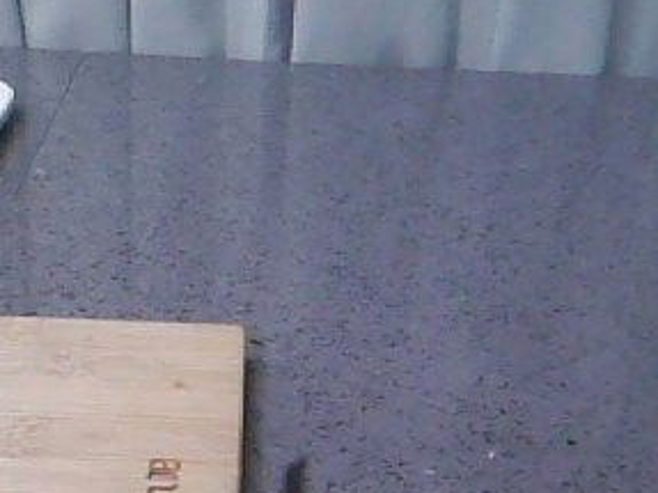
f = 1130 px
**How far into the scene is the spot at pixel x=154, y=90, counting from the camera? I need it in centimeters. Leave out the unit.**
70.4

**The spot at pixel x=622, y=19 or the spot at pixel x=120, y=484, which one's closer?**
spot at pixel x=120, y=484

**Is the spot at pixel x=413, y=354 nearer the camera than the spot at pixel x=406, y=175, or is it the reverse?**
spot at pixel x=413, y=354

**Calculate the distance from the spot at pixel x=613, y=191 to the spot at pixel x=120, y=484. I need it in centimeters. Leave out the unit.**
36.4

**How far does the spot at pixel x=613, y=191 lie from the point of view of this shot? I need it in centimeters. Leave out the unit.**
61.7

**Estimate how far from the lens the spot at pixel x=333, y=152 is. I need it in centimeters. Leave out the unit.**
63.8

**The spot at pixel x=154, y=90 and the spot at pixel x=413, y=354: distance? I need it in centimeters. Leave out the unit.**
31.9

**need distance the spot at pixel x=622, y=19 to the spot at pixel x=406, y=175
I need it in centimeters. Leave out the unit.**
23.8

